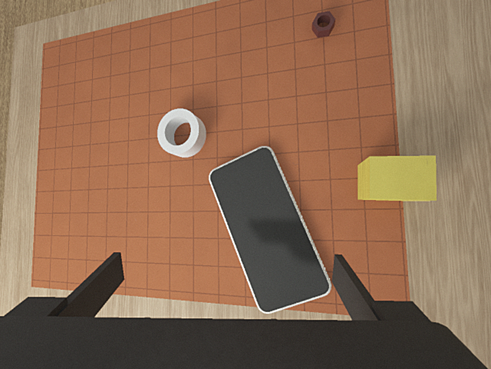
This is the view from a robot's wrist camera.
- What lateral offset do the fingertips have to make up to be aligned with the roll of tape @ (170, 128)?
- 0.079 m to the left.
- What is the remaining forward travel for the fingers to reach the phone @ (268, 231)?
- About 0.116 m.
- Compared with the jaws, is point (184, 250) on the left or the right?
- Left.
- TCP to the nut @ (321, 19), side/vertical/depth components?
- 0.084 m to the right, 0.171 m up, 0.174 m forward.
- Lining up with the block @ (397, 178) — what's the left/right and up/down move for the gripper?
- 0.123 m to the right, 0.028 m up.
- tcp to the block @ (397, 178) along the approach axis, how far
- About 0.073 m.
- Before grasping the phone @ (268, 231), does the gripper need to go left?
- No.
